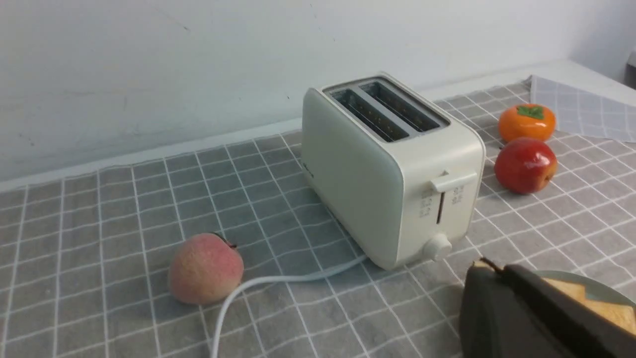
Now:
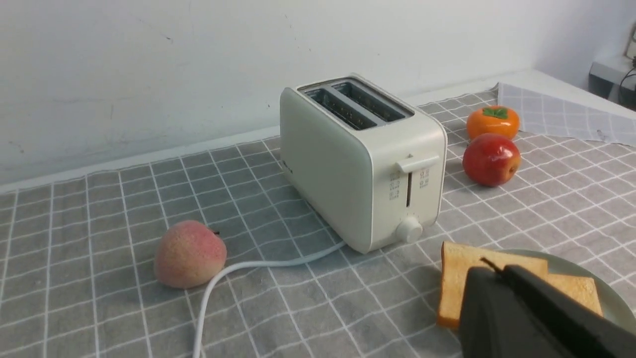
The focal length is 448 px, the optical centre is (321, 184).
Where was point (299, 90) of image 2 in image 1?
[324, 92]
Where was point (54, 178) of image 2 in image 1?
[66, 173]
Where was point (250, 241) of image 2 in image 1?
[268, 251]
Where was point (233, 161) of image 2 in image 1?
[250, 158]
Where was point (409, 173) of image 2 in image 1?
[443, 192]
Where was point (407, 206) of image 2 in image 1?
[437, 223]
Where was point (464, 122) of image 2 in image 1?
[495, 119]
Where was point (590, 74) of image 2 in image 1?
[628, 65]
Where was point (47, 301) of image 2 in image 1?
[57, 313]
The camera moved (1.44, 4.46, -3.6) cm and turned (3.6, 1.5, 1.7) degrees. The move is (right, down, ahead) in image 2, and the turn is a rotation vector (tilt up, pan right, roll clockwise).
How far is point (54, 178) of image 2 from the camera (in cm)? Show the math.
Match in image 1: (66, 173)
Lens distortion: small
With the camera's turn undone = (66, 173) rotated by (-3.6, -1.5, -1.7) degrees = (50, 209)
Parallax in y = 209 - 178 = 31 px
Pixels from centre = 209 - 184 = 25 px
Depth = (focal length × move down - pixels from centre × move ahead) / parallax = (448 × 4.46 - 25 × (-3.6)) / 31 = (1998.08 - (-90)) / 31 = 2088.08 / 31 = 67.4 cm
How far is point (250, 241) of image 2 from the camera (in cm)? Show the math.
Match in image 1: (268, 251)
Lens distortion: small
With the camera's turn undone = (268, 251) rotated by (-3.6, -1.5, -1.7) degrees = (258, 282)
Parallax in y = 282 - 241 = 41 px
Pixels from centre = 282 - 184 = 98 px
Depth = (focal length × move down - pixels from centre × move ahead) / parallax = (448 × 4.46 - 98 × (-3.6)) / 41 = (1998.08 - (-352.8)) / 41 = 2350.88 / 41 = 57.3 cm
